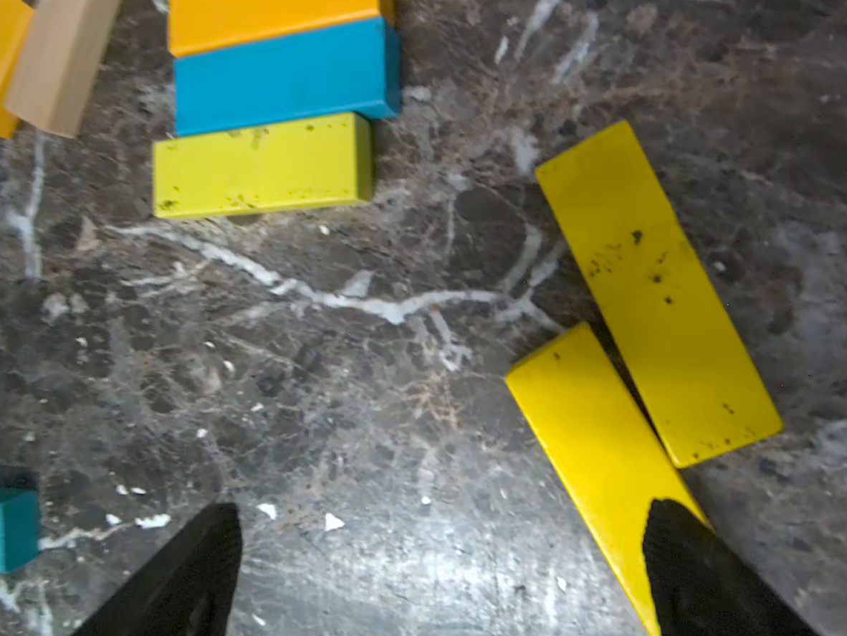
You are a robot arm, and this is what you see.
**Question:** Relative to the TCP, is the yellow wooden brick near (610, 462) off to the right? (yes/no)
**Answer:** Yes.

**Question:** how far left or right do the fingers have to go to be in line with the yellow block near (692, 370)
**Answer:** 2.8 in to the right, more or less.

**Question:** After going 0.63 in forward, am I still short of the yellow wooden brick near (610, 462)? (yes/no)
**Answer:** Yes.

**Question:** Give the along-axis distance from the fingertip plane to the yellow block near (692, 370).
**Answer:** 1.8 in or so.

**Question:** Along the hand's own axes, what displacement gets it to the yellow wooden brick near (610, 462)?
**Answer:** The gripper should go 2.0 in to the right, 1.1 in down and 1.5 in forward.

